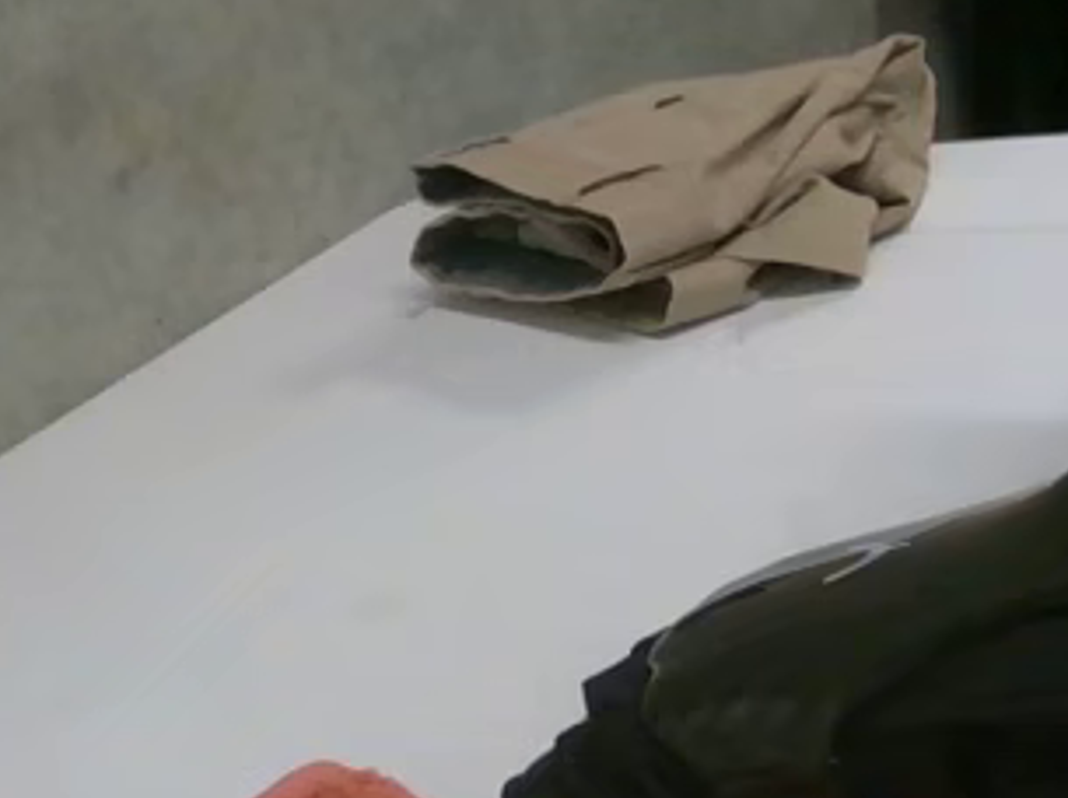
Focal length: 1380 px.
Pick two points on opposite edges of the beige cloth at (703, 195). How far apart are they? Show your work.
True size ≈ 27.5 cm
Edge pixels: (419, 267), (928, 140)
Size in the image = √((928 - 419)² + (267 - 140)²) = 525 px
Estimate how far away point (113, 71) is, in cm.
81.9
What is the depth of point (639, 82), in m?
1.271
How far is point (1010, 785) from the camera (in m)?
0.202
